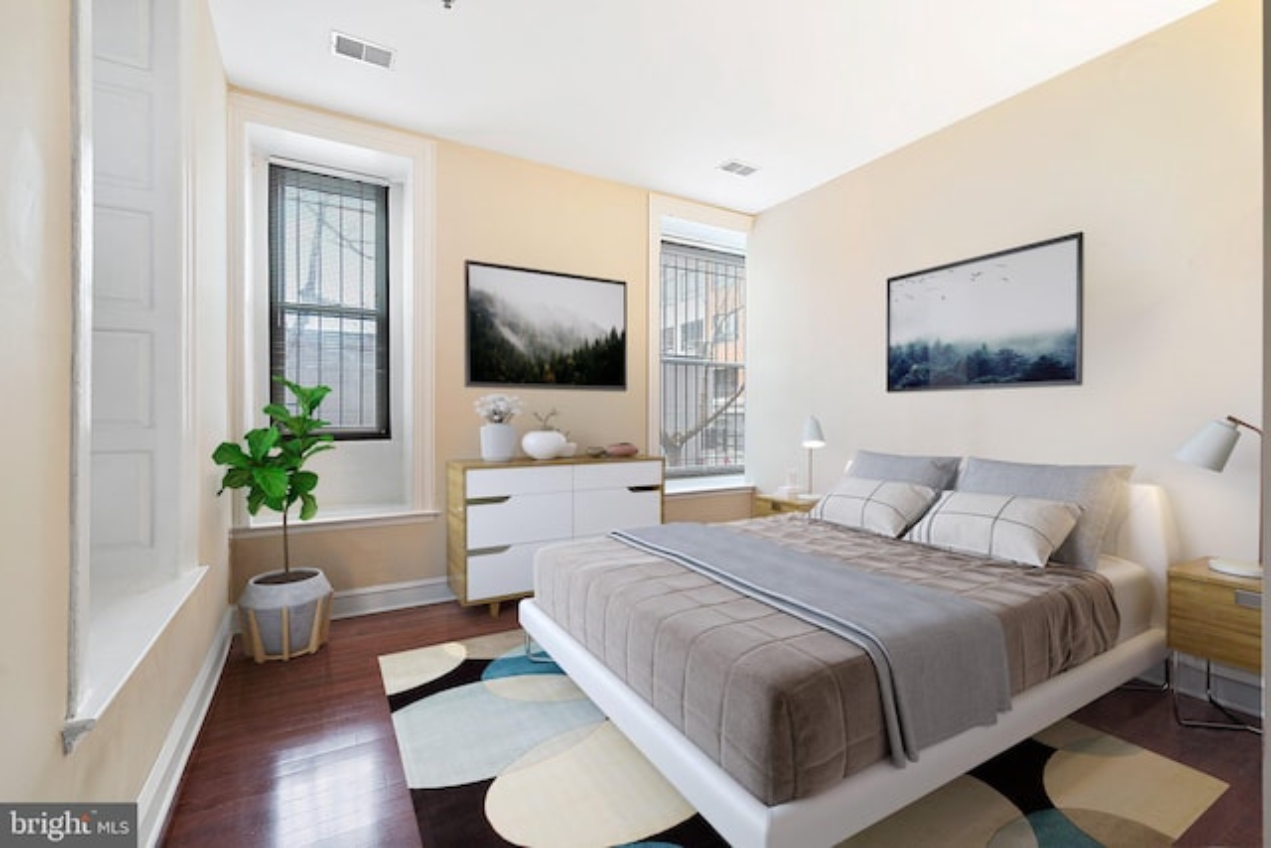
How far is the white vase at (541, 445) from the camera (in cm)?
364.6
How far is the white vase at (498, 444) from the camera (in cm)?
357.2
